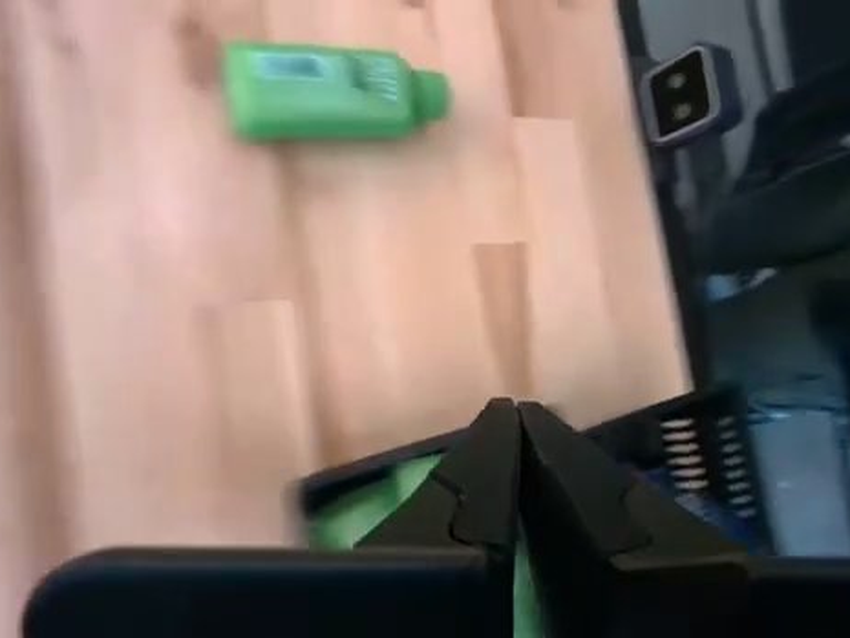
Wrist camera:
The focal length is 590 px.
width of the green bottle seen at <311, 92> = 3.9 cm.
